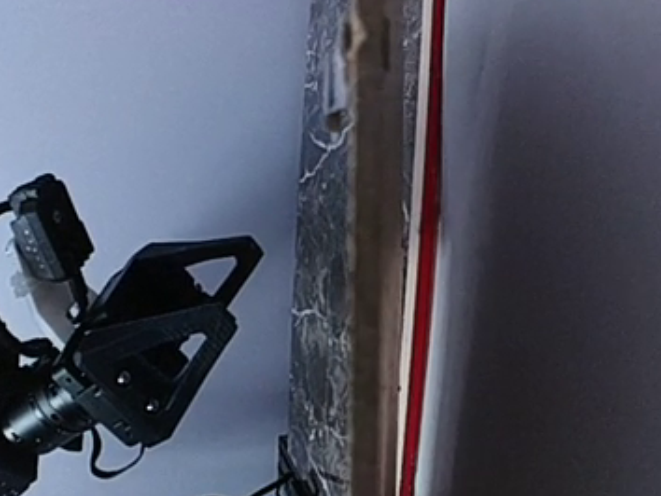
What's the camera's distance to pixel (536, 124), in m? 0.282
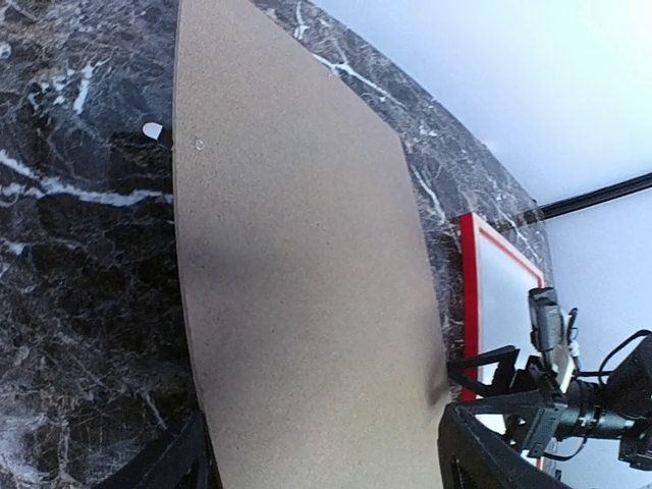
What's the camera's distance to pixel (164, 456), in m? 0.065
